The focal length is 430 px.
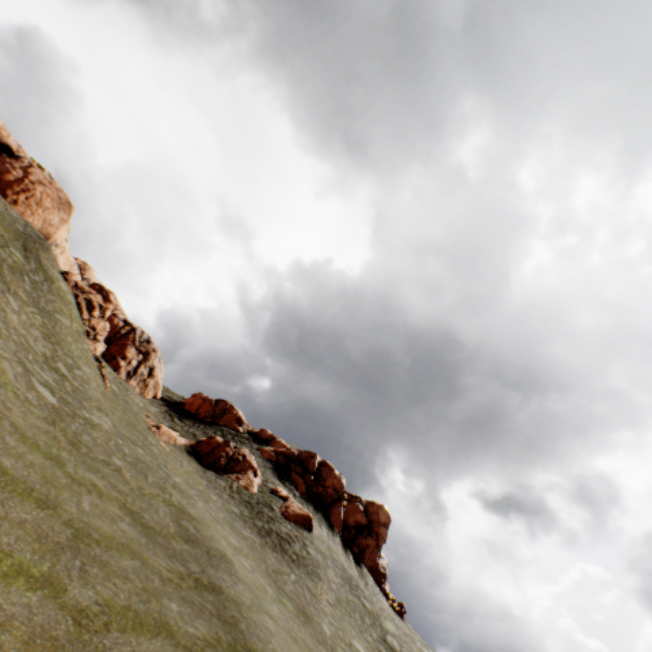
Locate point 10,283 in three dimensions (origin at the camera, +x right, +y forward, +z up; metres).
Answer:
(-16.54, 24.01, 2.07)

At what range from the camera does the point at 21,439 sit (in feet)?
43.8

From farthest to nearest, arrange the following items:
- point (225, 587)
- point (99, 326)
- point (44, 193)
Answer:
point (44, 193) → point (99, 326) → point (225, 587)

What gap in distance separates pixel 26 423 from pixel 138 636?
8.71m

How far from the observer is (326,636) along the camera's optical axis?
2019 cm

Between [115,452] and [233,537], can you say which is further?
[233,537]

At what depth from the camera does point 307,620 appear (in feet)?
66.0

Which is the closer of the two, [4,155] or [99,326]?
[99,326]

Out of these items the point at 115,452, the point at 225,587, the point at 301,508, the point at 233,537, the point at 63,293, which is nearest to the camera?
the point at 225,587

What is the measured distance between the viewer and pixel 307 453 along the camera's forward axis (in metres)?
45.1

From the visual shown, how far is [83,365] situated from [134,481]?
1153 cm

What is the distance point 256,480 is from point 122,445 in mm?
15573

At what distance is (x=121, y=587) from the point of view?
1057 centimetres

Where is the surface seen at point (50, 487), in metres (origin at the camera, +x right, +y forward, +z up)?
(-7.75, 12.39, -4.61)

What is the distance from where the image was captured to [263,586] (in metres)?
19.3

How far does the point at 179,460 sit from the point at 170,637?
70.0ft

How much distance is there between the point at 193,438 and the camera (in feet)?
129

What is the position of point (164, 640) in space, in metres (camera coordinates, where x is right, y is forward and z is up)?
(-3.77, 9.84, -7.39)

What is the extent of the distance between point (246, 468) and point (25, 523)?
26.7 meters

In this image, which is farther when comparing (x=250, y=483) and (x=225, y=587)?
(x=250, y=483)

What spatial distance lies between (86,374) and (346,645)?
2082 centimetres

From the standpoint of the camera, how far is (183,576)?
1371cm

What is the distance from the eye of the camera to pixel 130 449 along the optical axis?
22541 millimetres
